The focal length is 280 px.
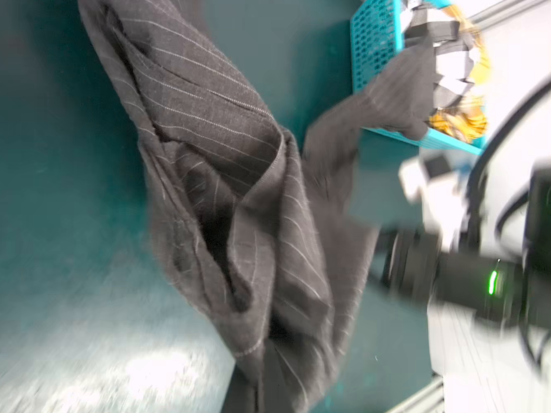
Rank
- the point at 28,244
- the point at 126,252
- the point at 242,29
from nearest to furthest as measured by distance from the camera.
the point at 28,244
the point at 126,252
the point at 242,29

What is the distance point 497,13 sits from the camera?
1.975 ft

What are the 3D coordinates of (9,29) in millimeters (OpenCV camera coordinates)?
(-215, -133, 206)

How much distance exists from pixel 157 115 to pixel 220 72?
4.9 cm

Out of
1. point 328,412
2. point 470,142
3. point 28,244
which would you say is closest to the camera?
point 28,244

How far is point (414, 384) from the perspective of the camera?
57.3cm

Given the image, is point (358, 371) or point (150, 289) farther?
point (358, 371)

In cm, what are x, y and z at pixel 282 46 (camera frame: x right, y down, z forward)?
(0.8, -21.6, 40.0)

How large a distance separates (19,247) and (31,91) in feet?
0.391

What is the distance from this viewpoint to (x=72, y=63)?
0.232 metres

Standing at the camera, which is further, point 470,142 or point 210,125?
point 470,142

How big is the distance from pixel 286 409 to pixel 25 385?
0.819ft

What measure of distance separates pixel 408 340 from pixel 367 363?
0.460 ft

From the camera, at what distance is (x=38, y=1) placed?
21.9cm

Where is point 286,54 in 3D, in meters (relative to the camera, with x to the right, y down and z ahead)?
(0.015, -0.208, 0.405)

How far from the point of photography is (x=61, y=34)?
0.228 m

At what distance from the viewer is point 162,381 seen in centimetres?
26.3

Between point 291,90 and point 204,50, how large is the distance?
248 millimetres

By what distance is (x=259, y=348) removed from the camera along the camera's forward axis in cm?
8.5

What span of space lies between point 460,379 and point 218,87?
777 millimetres

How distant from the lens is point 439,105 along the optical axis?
0.500 meters

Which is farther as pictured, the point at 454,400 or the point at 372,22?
the point at 454,400

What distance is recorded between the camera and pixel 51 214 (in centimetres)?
21.5
